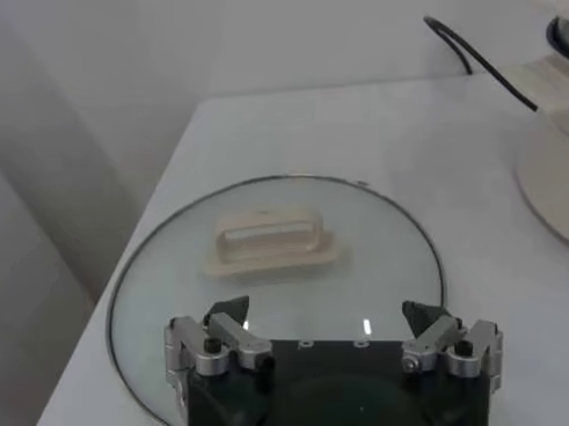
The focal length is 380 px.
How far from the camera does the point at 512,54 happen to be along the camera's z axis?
0.596m

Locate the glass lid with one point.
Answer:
(283, 266)

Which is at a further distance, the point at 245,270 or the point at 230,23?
the point at 230,23

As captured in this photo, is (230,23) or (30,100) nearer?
(230,23)

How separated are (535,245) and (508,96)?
323 millimetres

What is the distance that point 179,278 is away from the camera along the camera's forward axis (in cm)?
34.4

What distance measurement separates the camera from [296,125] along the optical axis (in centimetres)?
55.4

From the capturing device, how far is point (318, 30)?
0.585 m

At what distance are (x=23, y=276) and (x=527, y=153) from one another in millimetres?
717

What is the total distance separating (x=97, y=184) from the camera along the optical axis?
76.6 cm

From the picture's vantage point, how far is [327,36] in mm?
590

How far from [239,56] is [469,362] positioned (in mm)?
580

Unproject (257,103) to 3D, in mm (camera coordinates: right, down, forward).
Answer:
(-42, -177, 621)

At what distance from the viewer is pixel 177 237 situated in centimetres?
38.6

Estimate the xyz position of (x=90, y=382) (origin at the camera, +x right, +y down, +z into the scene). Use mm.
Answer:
(-141, 124, 284)

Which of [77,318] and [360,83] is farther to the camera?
[77,318]

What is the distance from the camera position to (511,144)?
458mm

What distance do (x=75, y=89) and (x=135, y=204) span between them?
0.805 ft
